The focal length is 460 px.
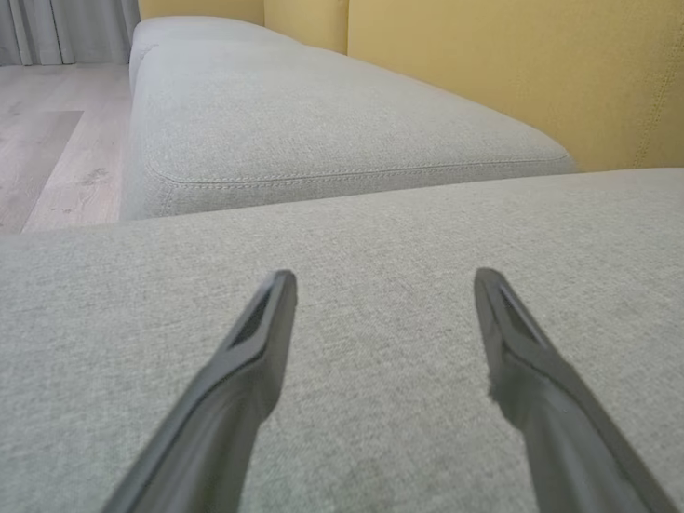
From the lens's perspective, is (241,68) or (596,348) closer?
(596,348)

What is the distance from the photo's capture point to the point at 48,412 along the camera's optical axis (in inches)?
5.01

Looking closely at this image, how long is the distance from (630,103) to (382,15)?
80.1 cm

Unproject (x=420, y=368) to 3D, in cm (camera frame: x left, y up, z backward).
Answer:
(-2.5, -3.5, -14.2)

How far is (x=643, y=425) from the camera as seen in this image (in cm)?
12.3

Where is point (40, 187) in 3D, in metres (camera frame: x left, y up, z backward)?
(0.766, 0.176, -1.212)

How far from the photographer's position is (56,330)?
160 millimetres

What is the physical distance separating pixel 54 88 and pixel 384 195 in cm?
252.1

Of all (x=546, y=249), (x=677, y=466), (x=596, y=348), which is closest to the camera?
(x=677, y=466)

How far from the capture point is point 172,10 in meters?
2.273

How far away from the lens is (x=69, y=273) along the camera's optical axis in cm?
19.7

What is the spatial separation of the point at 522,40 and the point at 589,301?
26.65 inches

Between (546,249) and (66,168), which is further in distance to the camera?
(66,168)

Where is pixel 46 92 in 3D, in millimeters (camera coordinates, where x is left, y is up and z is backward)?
(1361, 760, -2178)

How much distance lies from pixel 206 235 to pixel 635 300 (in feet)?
0.651

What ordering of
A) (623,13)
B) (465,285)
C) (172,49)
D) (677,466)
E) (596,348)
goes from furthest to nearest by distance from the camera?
(172,49) > (623,13) > (465,285) > (596,348) > (677,466)

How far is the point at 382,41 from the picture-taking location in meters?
1.187

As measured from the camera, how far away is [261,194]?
1.416ft

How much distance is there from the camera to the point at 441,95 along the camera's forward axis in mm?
752

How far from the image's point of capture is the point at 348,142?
0.488 meters

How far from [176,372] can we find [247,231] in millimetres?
108

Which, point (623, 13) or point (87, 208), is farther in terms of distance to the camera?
point (87, 208)

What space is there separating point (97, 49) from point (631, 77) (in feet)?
10.770
